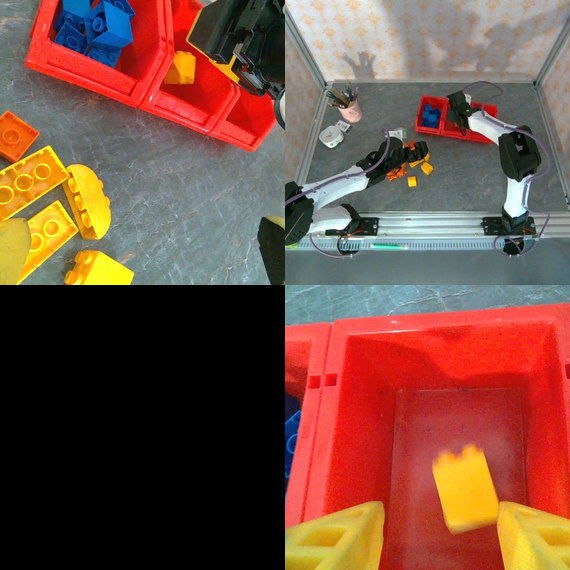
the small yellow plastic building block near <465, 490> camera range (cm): 12.2
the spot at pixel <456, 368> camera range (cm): 14.8
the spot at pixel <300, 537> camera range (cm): 6.6
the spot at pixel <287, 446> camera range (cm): 15.4
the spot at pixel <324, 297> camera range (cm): 23.4
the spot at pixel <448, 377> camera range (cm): 16.2
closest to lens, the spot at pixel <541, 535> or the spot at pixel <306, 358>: spot at pixel <541, 535>
